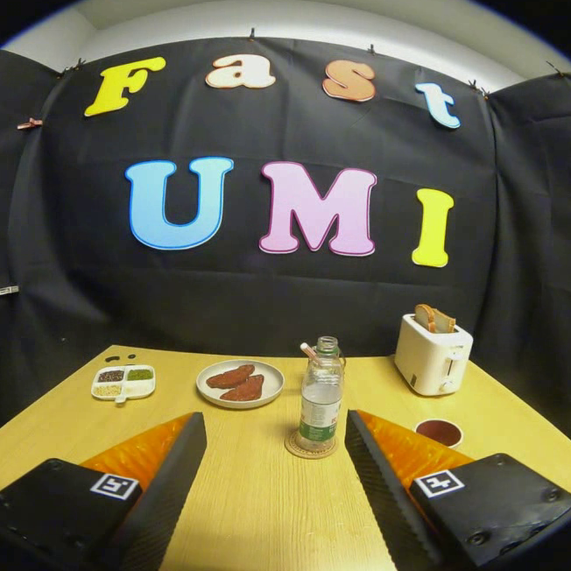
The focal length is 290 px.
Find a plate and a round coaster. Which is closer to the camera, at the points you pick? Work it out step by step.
Plate: pixel (275, 379), depth ≈ 69.3 cm
Round coaster: pixel (298, 452), depth ≈ 41.5 cm
Compare the depths: 41.5 < 69.3
Closer to the camera: round coaster
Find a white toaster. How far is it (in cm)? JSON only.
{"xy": [431, 355], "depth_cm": 56.6}
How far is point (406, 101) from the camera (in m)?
0.806
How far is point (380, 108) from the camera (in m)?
0.800
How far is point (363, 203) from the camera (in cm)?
84.0
